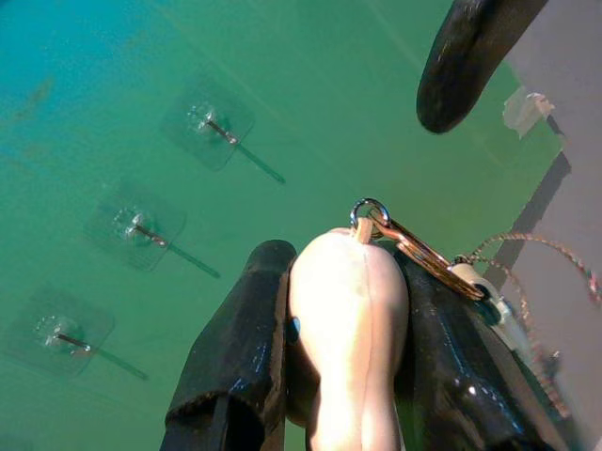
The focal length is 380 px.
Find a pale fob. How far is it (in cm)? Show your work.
Position in the image: (348, 296)
Edges: (298, 335), (404, 335)
Size in pixels = 404 − 298 = 106 px
Actual size ≈ 1.9 cm
Distance = focal length × actual size ÷ size in pixels = 380 × 1.9 ÷ 106 = 6.8 cm
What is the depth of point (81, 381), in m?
0.287
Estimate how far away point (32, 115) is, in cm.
24.4
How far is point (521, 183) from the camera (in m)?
0.432
